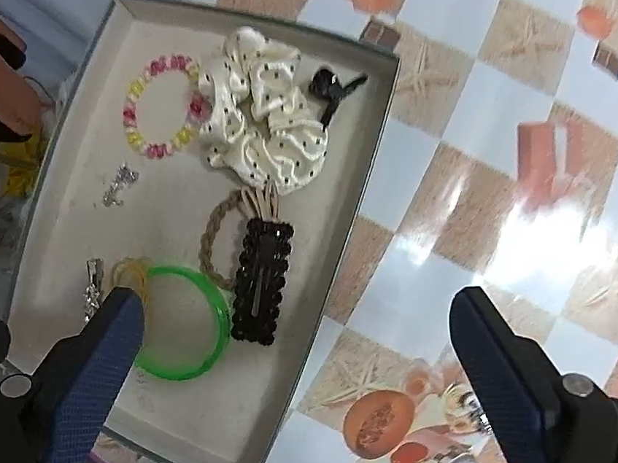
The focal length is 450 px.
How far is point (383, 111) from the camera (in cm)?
25.8
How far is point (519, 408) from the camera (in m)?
0.075
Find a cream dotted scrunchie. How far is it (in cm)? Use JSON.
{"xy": [252, 90], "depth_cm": 25.9}
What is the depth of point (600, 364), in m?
0.236
